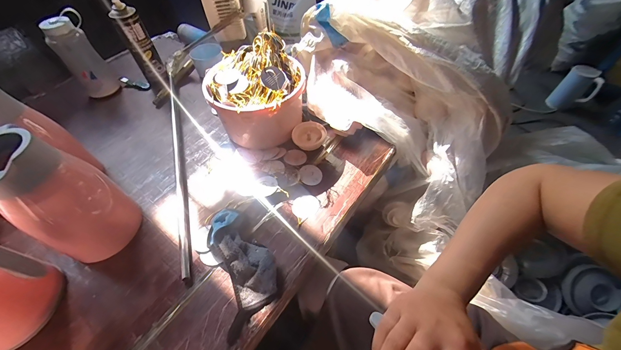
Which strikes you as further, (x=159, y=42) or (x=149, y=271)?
(x=159, y=42)

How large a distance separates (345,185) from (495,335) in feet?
1.152

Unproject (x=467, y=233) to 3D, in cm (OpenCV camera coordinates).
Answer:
(20.3, 7.6, 34.1)

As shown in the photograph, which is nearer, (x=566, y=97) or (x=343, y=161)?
(x=343, y=161)

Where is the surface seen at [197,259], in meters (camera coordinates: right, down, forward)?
(-0.203, 0.152, 0.473)

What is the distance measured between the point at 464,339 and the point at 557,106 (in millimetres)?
2166

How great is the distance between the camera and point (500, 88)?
1.794 ft

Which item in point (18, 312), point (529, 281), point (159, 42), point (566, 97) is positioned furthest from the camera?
point (566, 97)

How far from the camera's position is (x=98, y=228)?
461 millimetres

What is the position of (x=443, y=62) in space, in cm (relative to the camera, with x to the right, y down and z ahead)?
(27.5, -23.1, 54.2)

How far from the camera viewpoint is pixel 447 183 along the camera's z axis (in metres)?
0.594

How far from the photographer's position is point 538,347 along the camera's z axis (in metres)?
0.442

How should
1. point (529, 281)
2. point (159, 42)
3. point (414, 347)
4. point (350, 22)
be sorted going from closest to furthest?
point (414, 347) < point (350, 22) < point (529, 281) < point (159, 42)

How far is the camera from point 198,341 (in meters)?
0.398

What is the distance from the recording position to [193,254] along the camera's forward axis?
0.478 metres

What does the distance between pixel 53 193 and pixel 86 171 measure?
0.184 ft

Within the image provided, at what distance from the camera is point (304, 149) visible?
613mm

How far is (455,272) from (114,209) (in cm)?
56.6

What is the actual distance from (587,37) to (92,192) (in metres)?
2.631

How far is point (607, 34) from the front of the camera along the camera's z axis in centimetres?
164.9

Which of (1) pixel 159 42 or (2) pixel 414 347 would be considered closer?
(2) pixel 414 347

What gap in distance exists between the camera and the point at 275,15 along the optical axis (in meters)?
1.770

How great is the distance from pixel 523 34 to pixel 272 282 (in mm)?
742
